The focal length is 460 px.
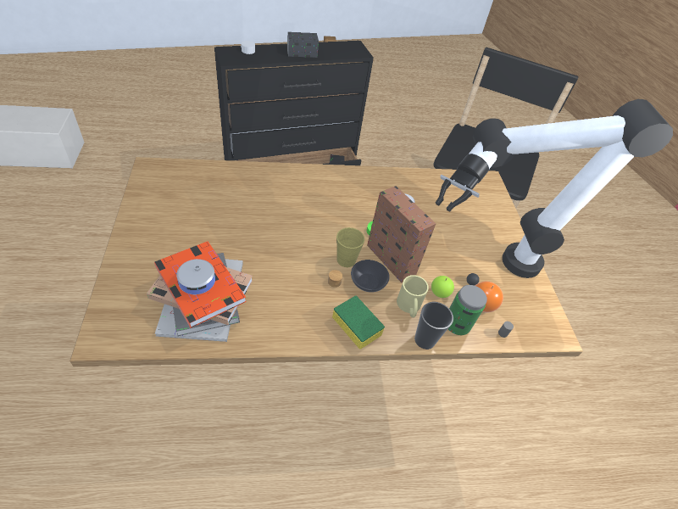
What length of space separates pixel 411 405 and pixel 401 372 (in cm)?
14.0

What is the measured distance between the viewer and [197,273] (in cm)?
107.5

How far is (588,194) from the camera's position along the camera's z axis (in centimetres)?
112.0

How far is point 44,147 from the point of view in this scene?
237.4 centimetres

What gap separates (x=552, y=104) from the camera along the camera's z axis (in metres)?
2.105

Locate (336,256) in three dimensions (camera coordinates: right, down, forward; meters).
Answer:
(-0.006, 0.006, 1.302)

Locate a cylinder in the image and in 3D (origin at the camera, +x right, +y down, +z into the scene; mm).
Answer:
(335, 278), at (-10, 63, 1215)

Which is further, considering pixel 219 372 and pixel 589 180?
pixel 219 372

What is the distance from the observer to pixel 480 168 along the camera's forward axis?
3.799 ft

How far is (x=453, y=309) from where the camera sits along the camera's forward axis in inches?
44.46

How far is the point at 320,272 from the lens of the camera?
1.258 meters

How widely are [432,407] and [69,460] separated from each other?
1.315 meters

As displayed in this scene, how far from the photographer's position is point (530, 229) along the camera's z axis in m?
1.242

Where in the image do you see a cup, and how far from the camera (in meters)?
[436, 319], 1.130 meters

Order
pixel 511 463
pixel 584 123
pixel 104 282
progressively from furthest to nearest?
1. pixel 511 463
2. pixel 104 282
3. pixel 584 123

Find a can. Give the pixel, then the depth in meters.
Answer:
(196,278), 1.066 meters

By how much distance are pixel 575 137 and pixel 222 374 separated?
146.5cm

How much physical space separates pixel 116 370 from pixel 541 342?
1524 mm

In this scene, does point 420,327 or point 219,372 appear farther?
point 219,372

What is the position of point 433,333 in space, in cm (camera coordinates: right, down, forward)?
(21.8, 18.3, 106.8)

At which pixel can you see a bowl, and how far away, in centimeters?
(369,276), 126.4 centimeters
